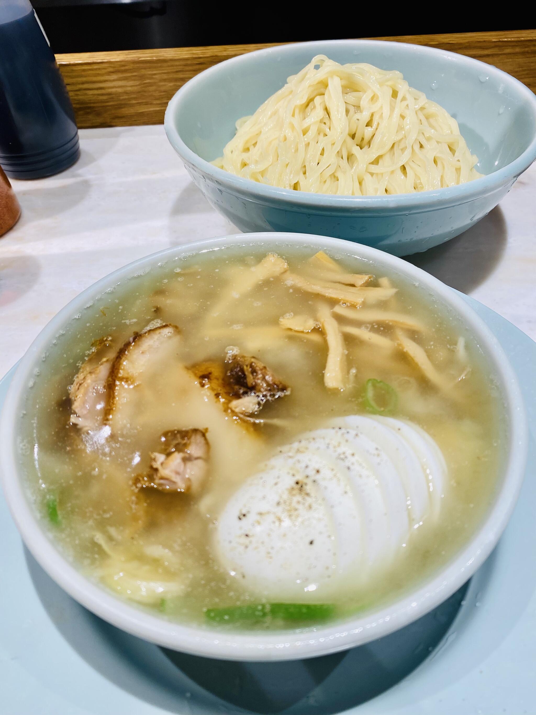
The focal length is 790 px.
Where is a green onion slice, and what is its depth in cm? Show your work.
Location: (271, 612)
Opposite edges: (205, 615), (334, 609)
Apparent size = sqrt((334 - 205)**2 + (615 - 609)**2) = 129 px
Real size ~ 4.1 cm
Depth = focal length * real size / apparent size = 790 * 4.1 / 129 = 25.1 cm
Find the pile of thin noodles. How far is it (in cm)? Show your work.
Location: (350, 136)
Opposite edges: (236, 130), (464, 141)
Apparent size = sqrt((464 - 236)**2 + (141 - 130)**2) = 228 px
Real size ~ 13.4 cm
Depth = focal length * real size / apparent size = 790 * 13.4 / 228 = 46.4 cm
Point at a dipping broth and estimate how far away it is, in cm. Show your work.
Location: (264, 437)
Opposite edges: (21, 448), (504, 430)
Apparent size = sqrt((504 - 21)**2 + (448 - 430)**2) = 483 px
Real size ~ 17.7 cm
Depth = focal length * real size / apparent size = 790 * 17.7 / 483 = 29.0 cm
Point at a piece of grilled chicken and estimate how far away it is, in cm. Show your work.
Location: (178, 463)
Opposite edges: (136, 490), (206, 437)
Apparent size = sqrt((206 - 136)**2 + (490 - 437)**2) = 88 px
Real size ~ 3.1 cm
Depth = focal length * real size / apparent size = 790 * 3.1 / 88 = 27.8 cm
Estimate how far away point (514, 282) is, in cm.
42.8
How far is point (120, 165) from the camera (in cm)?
54.6
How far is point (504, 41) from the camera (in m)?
0.550
